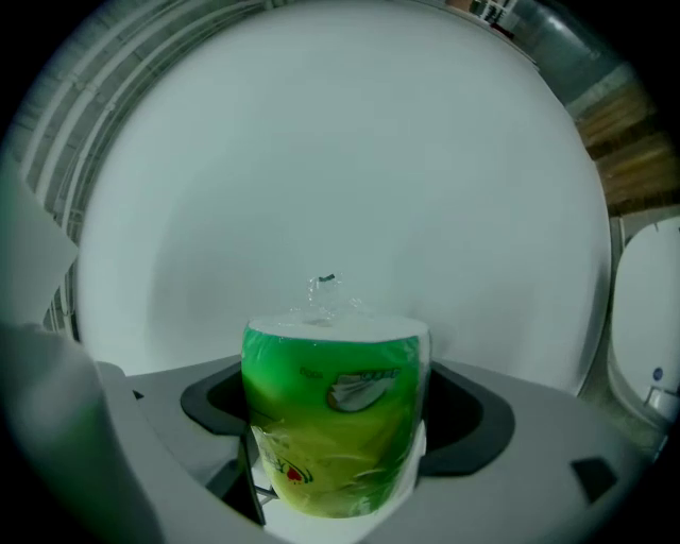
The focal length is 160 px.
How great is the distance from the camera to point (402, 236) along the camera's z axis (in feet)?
0.49

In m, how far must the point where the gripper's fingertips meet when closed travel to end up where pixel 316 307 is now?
0.05

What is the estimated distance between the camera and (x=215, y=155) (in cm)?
15.2

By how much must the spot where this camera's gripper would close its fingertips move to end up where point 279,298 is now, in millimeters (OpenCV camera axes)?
(-55, -28, 50)

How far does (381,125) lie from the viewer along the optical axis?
0.15 meters

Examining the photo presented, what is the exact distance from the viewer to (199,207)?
154mm

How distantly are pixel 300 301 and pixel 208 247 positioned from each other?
12.8cm

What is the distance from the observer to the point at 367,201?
0.495 ft

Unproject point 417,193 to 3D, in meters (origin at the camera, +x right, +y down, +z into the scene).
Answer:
(0.080, -0.083, 0.149)

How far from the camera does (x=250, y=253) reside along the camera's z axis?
0.15 m

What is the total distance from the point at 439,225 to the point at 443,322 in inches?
4.08

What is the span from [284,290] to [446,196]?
0.20 meters

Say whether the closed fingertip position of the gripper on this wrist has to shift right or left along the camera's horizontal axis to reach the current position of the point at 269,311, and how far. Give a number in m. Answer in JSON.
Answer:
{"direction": "left", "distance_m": 0.067}

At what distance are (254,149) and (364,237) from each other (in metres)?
0.17

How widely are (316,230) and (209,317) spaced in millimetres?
164

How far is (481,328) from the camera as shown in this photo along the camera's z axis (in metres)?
0.15

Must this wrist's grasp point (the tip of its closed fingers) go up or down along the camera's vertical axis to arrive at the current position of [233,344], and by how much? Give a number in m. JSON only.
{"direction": "down", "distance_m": 0.031}

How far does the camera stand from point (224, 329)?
0.520ft

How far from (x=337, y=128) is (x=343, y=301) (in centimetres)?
19.6

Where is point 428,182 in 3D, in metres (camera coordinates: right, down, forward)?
(0.096, -0.099, 0.148)

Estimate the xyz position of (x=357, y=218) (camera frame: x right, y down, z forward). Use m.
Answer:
(0.017, -0.054, 0.152)

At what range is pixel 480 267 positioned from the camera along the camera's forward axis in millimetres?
148
